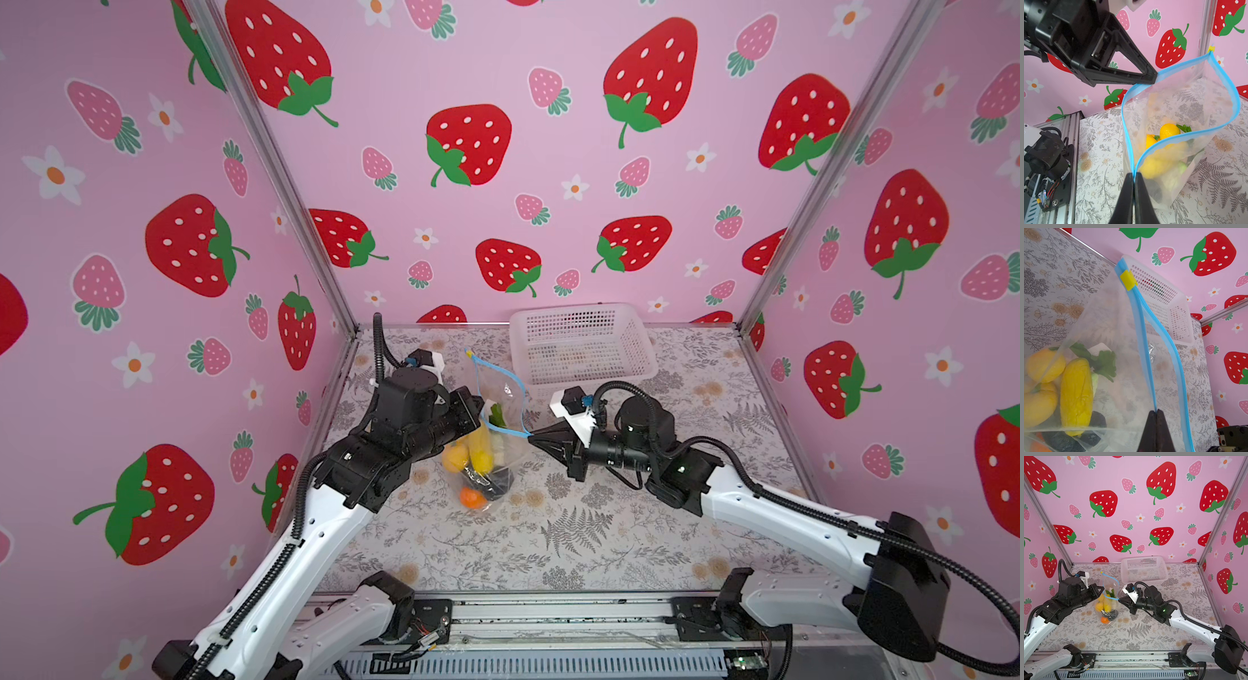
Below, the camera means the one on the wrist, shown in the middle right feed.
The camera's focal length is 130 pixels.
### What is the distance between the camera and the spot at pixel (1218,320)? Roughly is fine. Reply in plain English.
Its depth is about 32 in.

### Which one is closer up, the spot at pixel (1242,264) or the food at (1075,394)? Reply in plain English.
The nearer one is the food at (1075,394).

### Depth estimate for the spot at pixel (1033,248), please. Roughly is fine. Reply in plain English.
16 in or so.

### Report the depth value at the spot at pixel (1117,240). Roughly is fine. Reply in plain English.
19 in or so.

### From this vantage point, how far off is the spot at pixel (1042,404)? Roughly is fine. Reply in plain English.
Close to 9 in.

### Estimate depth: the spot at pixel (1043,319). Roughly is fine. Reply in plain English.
14 in, roughly.

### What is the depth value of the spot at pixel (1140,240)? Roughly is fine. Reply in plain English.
The depth is 19 in.

